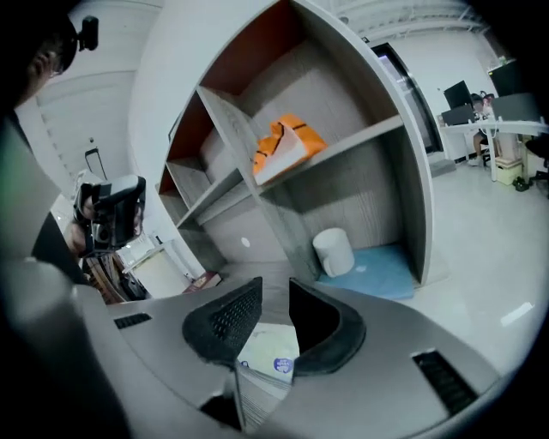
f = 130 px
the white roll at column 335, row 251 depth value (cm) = 26
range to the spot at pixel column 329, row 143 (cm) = 25
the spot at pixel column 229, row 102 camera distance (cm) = 24
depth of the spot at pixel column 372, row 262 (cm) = 26
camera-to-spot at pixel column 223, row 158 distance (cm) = 41
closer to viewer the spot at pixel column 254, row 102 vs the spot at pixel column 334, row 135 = spot at pixel column 334, row 135
